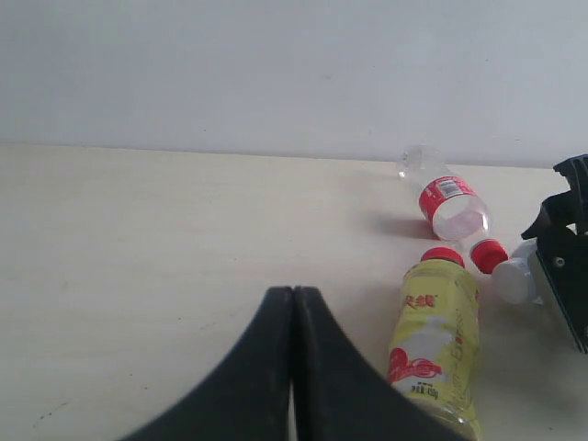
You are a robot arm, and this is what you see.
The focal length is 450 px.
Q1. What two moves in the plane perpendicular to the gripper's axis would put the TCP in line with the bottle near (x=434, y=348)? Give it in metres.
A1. Go 0.093 m to the right and 0.127 m down.

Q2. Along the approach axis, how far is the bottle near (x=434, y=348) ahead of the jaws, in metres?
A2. 0.148 m.

